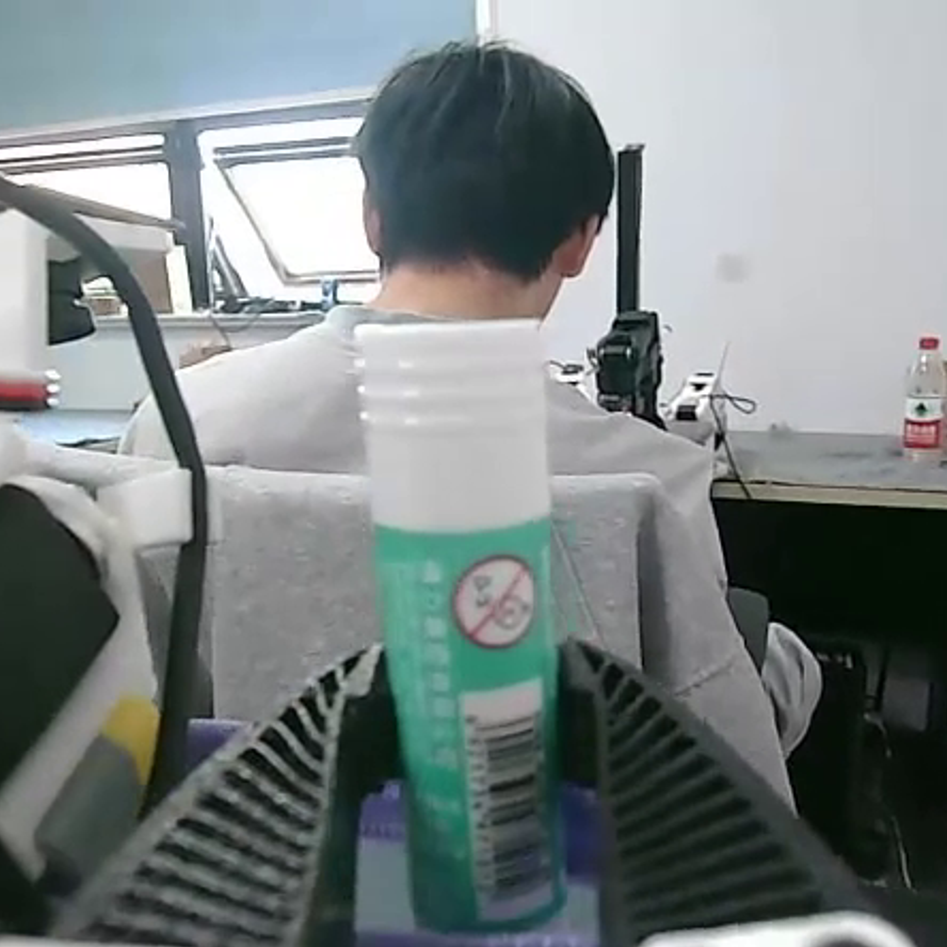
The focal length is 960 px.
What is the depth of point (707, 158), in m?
1.846
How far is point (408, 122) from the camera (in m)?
0.676
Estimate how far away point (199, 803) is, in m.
0.099
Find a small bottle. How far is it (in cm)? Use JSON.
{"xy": [924, 414], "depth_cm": 165.5}
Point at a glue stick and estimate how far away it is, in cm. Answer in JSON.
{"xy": [455, 393], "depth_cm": 11.2}
